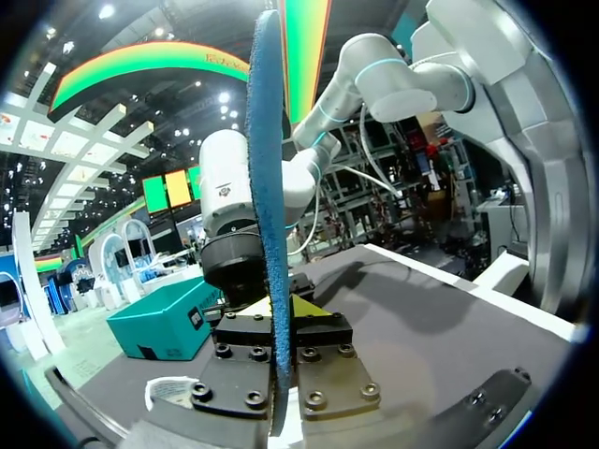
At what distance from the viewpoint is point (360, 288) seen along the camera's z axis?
1.643 ft

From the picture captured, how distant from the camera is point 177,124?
15.497 ft

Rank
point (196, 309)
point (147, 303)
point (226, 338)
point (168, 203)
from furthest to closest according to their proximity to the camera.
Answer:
1. point (168, 203)
2. point (147, 303)
3. point (196, 309)
4. point (226, 338)

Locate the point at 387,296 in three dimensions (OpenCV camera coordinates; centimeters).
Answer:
(21.9, 16.9, 39.9)

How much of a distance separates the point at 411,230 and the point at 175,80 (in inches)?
230.95

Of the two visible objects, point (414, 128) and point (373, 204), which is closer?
point (373, 204)

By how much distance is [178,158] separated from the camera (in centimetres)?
593.1

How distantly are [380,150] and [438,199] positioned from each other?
155.8cm

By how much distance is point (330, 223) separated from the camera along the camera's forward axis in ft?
7.695

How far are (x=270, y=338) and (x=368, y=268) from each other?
2.016ft

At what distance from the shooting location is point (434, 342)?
0.201m

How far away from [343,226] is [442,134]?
13.833 ft

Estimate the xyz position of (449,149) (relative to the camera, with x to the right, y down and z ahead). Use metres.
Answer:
(2.052, -0.982, 1.856)

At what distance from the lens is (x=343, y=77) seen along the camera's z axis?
0.320 meters

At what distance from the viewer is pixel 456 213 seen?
2.455 m

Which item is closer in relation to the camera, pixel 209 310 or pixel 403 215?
pixel 209 310

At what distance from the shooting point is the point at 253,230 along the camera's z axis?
192mm

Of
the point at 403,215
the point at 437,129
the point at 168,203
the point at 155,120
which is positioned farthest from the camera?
the point at 168,203

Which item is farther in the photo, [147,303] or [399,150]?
[399,150]

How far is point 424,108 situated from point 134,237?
6.951 metres

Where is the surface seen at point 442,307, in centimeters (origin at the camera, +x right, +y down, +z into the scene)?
(27.8, 15.5, 26.8)

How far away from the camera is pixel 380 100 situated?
273mm

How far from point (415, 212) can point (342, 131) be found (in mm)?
1515
